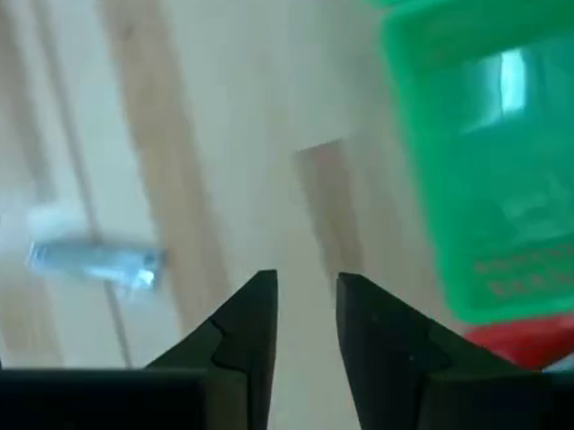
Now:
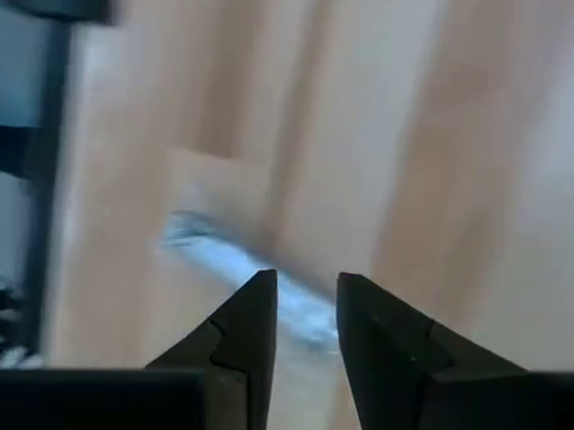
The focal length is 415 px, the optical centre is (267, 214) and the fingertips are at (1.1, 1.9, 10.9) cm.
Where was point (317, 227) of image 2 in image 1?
[115, 214]
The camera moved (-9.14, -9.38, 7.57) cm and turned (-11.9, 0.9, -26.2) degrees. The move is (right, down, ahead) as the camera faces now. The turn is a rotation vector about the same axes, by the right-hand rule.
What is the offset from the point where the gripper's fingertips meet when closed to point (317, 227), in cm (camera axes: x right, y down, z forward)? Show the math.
Same point in image 1: (115, 214)
Lens distortion: small
With the camera's turn undone = (115, 214) rotated by (11.9, -0.9, 26.2) degrees = (138, 57)
Parallax in x = 138 − 317 = -179 px
Pixels from centre = 138 − 267 = -129 px
Depth = (focal length × move right − pixels from centre × move ahead) / parallax = (415 × (-9.14) − (-129) × 7.57) / (-179) = (-3793.1 − (-976.53)) / (-179) = -2816.57 / (-179) = 15.7 cm
Right of the camera = (x − centre x) × depth / focal length = (317 − 267) × 15.7 / 415 = 1.9 cm
Down from the camera = (y − centre y) × depth / focal length = (227 − 214) × 15.7 / 415 = 0.5 cm
From the fingertips = (right, down, depth) − fingertips = (1.9, 0.5, 15.7) − (1.1, 1.9, 10.9) = (0.8, -1.4, 4.8) cm
Would closing now pinch that exact spot? no
